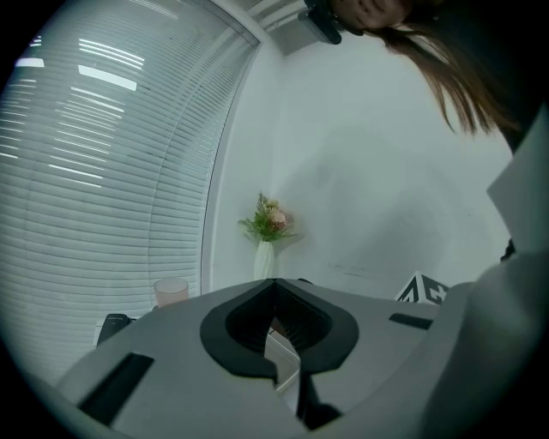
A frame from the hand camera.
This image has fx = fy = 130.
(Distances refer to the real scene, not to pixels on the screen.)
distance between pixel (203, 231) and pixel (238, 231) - 12.6 centimeters
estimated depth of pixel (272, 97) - 61.2 centimeters
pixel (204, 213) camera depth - 37.9 centimeters
